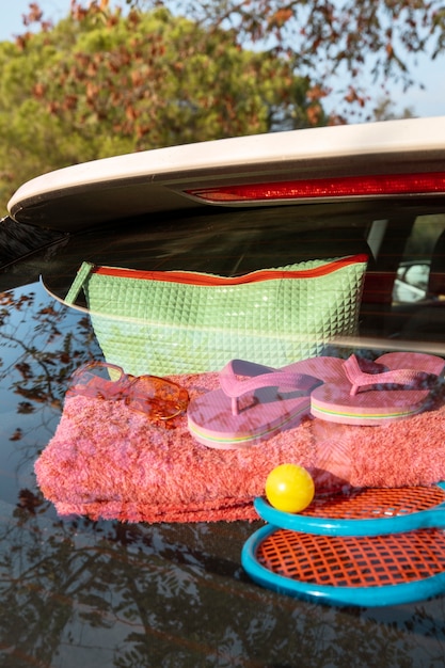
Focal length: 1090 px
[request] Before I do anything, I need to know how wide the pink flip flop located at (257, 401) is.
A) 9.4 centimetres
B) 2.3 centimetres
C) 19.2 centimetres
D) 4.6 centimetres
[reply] A
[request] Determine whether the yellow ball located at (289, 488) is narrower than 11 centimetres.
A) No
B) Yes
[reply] B
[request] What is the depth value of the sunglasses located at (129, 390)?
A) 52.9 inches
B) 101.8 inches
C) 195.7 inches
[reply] A
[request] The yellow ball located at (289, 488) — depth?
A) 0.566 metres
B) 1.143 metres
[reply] B
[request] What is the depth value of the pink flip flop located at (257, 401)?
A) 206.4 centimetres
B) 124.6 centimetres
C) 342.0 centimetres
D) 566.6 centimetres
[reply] B
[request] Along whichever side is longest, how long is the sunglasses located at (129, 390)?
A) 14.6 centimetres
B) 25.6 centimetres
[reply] A
